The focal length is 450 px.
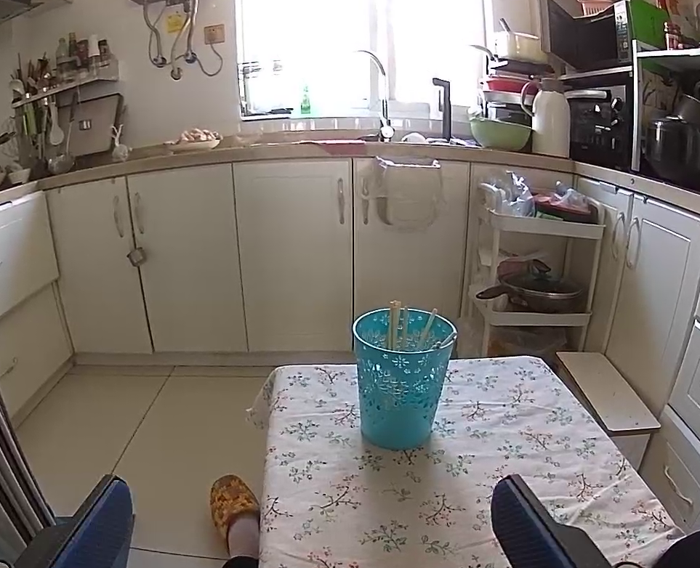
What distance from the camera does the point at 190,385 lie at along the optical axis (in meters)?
1.457

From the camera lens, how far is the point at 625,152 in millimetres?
1240

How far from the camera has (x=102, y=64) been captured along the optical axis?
1573mm

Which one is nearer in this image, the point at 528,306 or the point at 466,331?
the point at 528,306

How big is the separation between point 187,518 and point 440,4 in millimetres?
2134

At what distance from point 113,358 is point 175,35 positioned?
139.6 cm

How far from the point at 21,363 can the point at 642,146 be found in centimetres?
214.3

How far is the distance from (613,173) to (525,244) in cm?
39.7

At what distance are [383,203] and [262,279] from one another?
470 millimetres

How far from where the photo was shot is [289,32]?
171.2 cm

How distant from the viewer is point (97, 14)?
153.6cm

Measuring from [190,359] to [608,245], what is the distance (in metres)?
1.458

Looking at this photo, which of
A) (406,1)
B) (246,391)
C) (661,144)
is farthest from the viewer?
(406,1)

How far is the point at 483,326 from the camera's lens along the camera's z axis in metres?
1.304

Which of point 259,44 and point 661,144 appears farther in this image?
point 259,44

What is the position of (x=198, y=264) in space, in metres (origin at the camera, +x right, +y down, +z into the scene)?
(-0.501, -0.075, 1.429)

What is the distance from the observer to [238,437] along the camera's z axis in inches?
47.32

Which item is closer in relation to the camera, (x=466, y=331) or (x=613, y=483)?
(x=613, y=483)

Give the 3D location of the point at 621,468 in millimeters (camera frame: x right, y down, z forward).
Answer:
(383, 233, 495)

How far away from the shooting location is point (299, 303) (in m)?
1.487

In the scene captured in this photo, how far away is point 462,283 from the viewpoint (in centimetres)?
146.8

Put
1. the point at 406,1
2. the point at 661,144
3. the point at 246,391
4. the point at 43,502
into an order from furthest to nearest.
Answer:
the point at 406,1 → the point at 246,391 → the point at 661,144 → the point at 43,502

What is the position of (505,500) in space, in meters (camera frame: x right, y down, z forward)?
(0.040, 0.052, 0.097)
